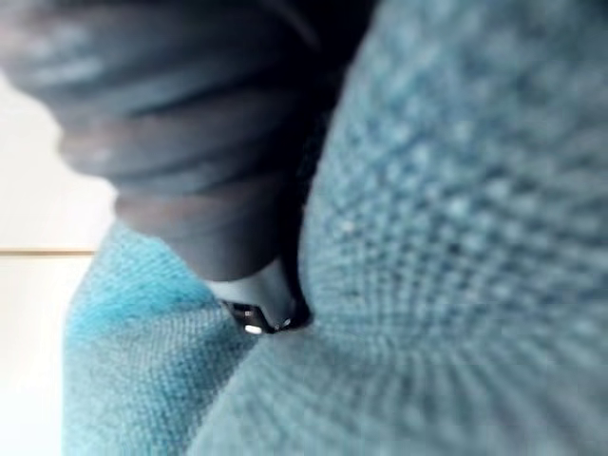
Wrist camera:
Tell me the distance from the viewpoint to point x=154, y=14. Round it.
2 inches
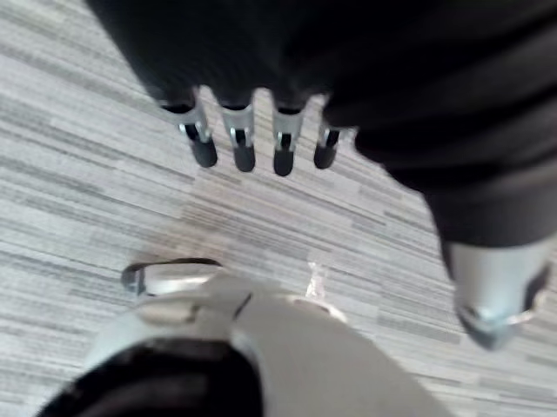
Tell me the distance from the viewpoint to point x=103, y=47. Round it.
20 inches
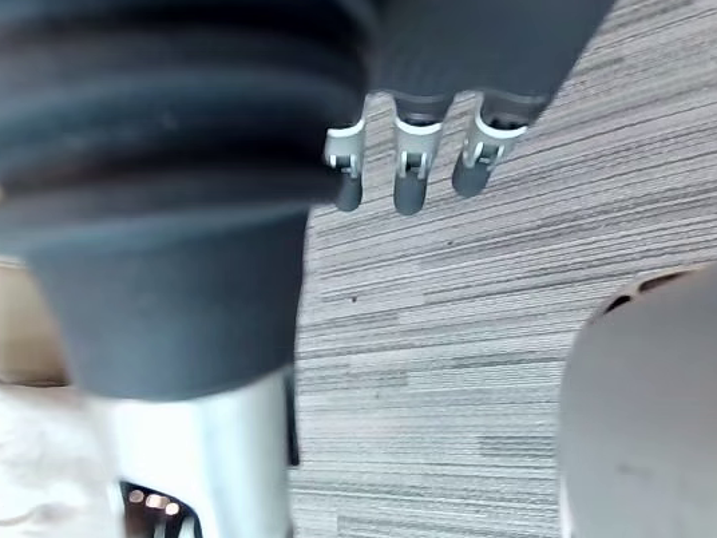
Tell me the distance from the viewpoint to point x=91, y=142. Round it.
2 inches
